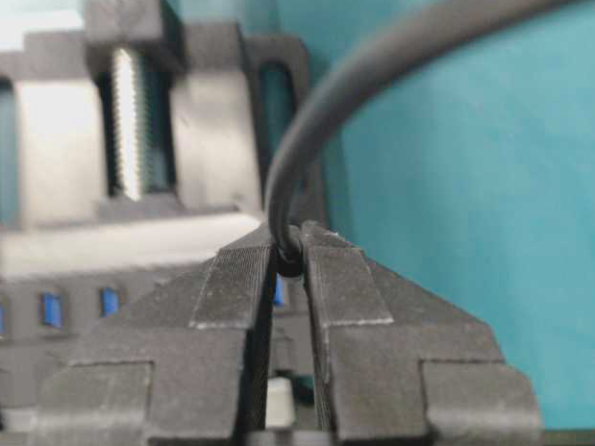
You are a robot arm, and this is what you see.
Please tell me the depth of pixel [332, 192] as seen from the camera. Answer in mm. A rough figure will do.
305 mm

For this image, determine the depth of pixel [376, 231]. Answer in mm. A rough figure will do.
305 mm

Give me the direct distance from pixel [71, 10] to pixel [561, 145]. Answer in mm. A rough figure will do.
257 mm

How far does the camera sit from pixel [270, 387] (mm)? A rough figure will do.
227 mm

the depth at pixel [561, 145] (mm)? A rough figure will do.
326 mm

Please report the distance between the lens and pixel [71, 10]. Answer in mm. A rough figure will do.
306 mm

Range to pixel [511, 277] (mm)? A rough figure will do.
309 mm

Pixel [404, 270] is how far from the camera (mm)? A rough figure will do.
303 mm

